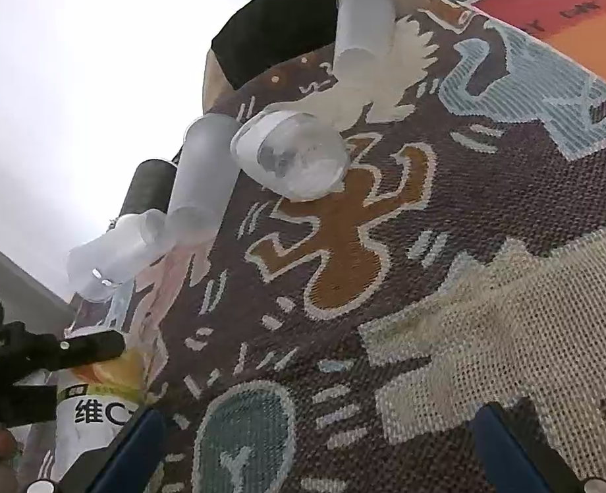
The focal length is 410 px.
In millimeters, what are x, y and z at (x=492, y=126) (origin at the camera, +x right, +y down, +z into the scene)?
(122, -81, 237)

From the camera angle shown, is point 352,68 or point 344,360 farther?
point 352,68

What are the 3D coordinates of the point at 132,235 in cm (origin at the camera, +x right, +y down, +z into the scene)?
(-21.5, -1.7, 47.9)

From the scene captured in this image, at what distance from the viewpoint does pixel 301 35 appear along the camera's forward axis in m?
0.622

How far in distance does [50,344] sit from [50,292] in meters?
2.977

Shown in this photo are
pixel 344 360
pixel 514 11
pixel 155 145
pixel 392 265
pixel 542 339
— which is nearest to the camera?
pixel 542 339

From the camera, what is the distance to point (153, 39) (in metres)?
1.645

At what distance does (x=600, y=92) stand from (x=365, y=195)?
176 mm

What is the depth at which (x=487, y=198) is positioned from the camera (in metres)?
0.198

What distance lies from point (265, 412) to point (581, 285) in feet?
0.538

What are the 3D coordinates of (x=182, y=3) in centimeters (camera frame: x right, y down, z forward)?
(-54.1, -110.9, 153.5)

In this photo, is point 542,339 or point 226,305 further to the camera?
point 226,305

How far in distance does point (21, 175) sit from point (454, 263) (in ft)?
8.970

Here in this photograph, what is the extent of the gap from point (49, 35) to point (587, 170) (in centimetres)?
227.6

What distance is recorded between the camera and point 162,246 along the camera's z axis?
46.6 cm

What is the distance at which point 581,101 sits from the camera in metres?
0.193

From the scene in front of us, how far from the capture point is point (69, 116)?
1.886 metres

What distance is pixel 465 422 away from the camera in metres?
0.131

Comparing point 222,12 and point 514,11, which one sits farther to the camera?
point 222,12

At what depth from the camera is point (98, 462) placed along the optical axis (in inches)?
3.04

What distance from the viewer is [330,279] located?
240 mm

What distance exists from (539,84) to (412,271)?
6.78 inches

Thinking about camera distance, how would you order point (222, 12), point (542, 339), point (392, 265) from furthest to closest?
point (222, 12)
point (392, 265)
point (542, 339)
